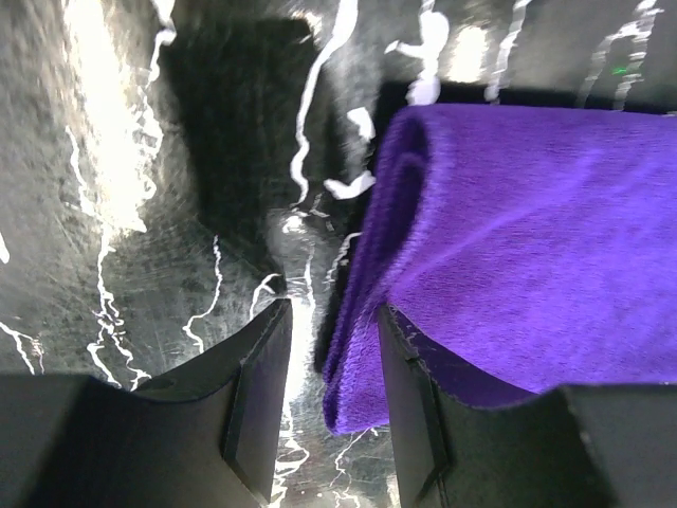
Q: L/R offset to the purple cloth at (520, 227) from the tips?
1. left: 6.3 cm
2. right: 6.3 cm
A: 2
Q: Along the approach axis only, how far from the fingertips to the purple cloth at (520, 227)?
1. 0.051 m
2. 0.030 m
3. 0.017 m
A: 3
